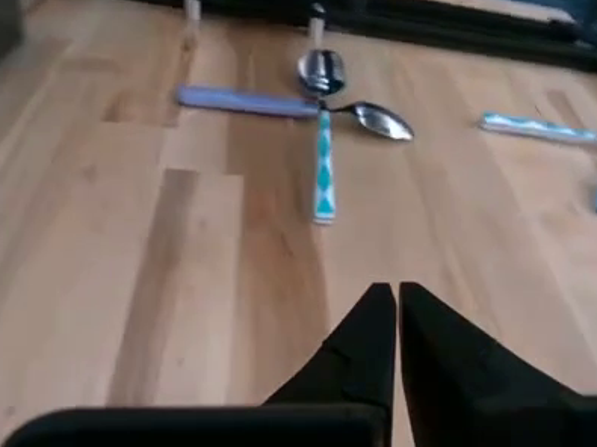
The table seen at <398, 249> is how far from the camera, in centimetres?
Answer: 26.7 cm
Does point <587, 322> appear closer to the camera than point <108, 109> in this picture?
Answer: Yes
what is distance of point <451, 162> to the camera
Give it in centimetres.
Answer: 33.4 cm
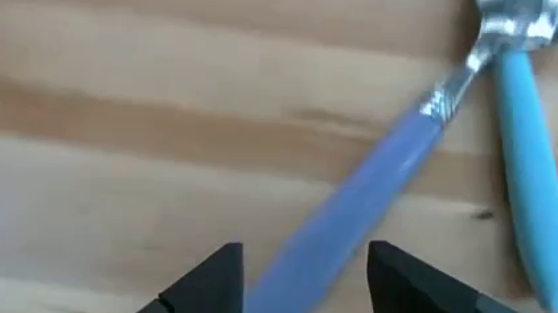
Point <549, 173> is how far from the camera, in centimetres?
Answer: 13.6 cm
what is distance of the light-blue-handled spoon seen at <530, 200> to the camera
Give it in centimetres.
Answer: 13.6 cm
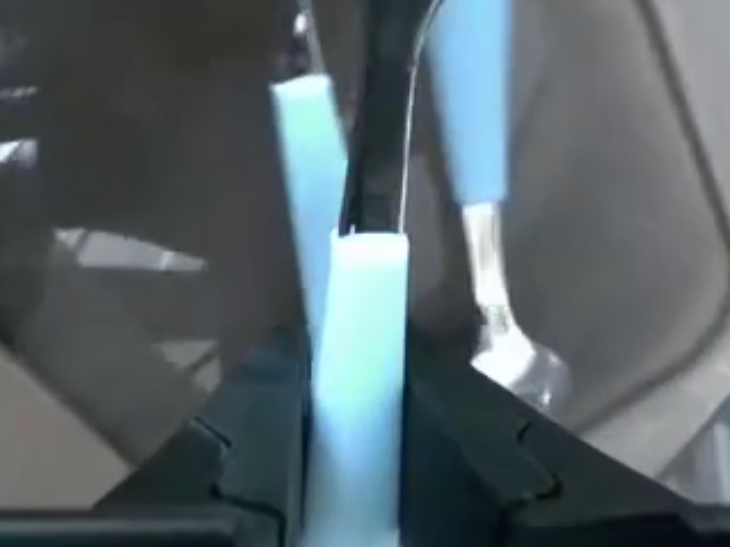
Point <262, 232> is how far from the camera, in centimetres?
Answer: 12.9 cm
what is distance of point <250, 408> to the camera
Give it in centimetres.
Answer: 7.6 cm
